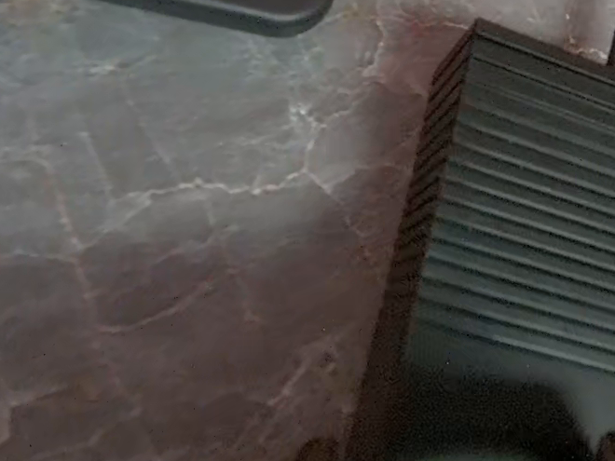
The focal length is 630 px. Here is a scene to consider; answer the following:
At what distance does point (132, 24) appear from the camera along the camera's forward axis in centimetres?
13.0

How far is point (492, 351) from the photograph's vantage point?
0.317ft

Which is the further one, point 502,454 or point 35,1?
point 35,1

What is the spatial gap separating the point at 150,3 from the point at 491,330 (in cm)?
7.9

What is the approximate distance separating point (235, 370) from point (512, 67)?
0.070 meters

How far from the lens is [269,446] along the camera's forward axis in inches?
4.79

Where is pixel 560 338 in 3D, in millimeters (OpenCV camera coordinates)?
(40, 16, 98)

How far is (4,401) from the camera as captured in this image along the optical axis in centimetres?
12.1

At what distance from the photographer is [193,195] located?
0.126 metres

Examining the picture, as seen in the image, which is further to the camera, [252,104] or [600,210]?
[252,104]

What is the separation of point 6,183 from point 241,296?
0.043m

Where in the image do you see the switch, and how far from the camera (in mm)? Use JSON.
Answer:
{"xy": [597, 217], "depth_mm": 100}

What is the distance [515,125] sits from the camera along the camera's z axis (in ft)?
0.333

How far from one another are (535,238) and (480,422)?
27mm

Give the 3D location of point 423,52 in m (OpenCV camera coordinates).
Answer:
(0.025, -0.036, 0.133)

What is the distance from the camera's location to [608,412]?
9.7 centimetres

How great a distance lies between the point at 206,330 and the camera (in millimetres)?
123

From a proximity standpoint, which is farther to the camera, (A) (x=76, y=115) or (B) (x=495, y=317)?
(A) (x=76, y=115)
